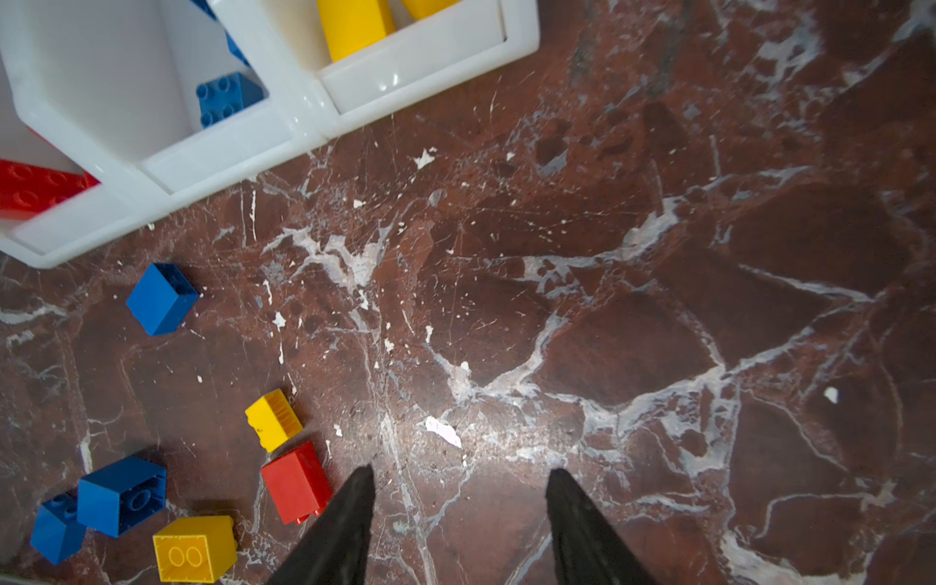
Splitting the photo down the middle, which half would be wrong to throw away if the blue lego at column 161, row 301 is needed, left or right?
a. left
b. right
a. left
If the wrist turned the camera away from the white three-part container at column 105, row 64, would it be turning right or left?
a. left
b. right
b. right
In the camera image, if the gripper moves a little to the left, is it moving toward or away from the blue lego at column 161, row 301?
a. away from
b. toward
b. toward
